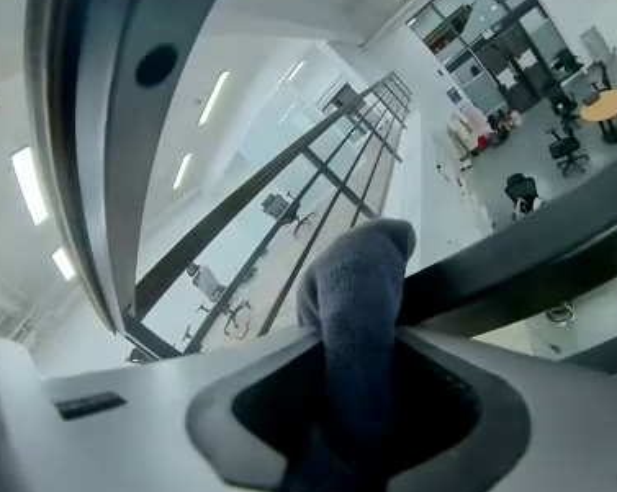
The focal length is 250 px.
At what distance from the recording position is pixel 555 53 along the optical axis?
3905mm

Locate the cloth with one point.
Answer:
(355, 286)

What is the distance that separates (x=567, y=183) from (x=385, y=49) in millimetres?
6604

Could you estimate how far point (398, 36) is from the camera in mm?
5773

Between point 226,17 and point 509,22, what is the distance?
8.728 m

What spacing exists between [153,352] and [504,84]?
32.724 feet

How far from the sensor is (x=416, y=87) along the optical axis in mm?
6567

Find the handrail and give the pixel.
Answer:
(94, 40)

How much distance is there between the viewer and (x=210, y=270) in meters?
4.807

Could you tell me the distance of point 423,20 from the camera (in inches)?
208.78

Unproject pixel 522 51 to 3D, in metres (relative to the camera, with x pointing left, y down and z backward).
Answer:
(-6.615, -6.059, -4.497)

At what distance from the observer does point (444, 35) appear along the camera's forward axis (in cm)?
536.0

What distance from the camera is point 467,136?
6839 millimetres

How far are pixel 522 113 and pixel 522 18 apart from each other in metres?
3.248

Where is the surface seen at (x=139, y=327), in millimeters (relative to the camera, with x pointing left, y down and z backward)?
(458, 229, -629)

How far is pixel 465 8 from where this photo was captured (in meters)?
4.532

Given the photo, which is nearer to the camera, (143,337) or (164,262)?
(143,337)
